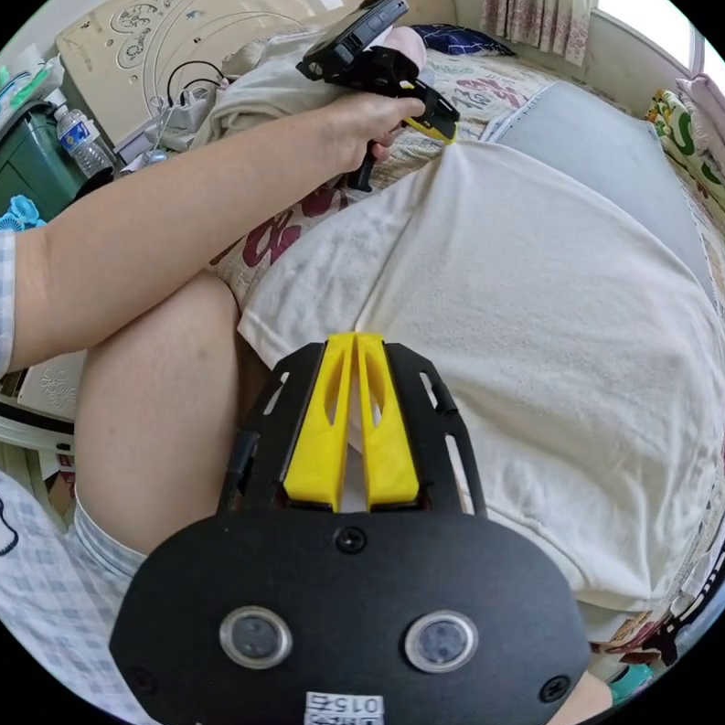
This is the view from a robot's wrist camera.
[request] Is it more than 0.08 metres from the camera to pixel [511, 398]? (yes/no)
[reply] Yes
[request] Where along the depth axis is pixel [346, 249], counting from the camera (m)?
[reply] 0.213 metres
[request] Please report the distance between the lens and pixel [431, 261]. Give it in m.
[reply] 0.179 metres
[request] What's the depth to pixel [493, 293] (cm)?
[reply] 16.1 centimetres
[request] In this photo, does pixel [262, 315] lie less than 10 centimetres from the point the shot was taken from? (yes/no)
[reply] No
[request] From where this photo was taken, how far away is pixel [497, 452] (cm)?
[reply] 13.4 centimetres
